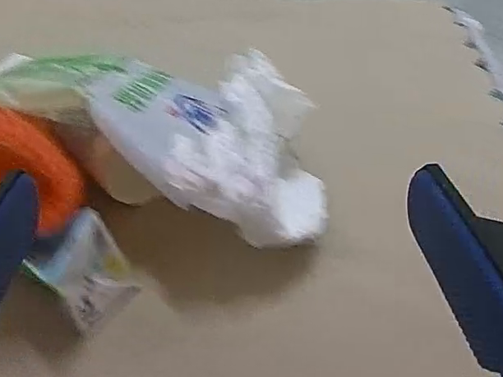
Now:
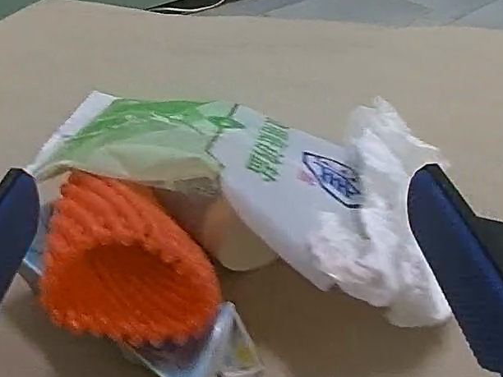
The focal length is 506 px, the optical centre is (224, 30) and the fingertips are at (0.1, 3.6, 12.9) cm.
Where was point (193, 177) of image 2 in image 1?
[70, 107]
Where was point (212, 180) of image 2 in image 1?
[86, 109]
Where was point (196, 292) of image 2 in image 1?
[59, 196]
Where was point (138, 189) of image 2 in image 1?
[28, 118]
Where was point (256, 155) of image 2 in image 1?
[126, 91]
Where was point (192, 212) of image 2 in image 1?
[79, 145]
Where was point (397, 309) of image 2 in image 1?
[242, 224]
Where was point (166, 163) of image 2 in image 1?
[46, 93]
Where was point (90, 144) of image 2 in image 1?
out of view
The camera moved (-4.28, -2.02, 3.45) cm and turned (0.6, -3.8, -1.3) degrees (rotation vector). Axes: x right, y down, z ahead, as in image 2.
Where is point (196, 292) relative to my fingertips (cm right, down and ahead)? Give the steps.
In image 1: (59, 196)
Lens distortion: too large to triangulate
Estimated depth ≈ 13.6 cm
Right of the camera ≈ -0.8 cm
Down from the camera ≈ 7.8 cm
Offset = (right, down, depth) - fingertips = (-0.8, 7.8, 13.6) - (0.1, 3.6, 12.9) = (-0.9, 4.2, 0.7) cm
Between the fingers? no
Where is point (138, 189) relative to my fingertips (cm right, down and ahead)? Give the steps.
In image 1: (28, 118)
Lens distortion: too large to triangulate
Estimated depth ≈ 16.9 cm
Right of the camera ≈ -3.0 cm
Down from the camera ≈ 5.5 cm
Offset = (right, down, depth) - fingertips = (-3.0, 5.5, 16.9) - (0.1, 3.6, 12.9) = (-3.1, 1.9, 4.0) cm
Between the fingers? no
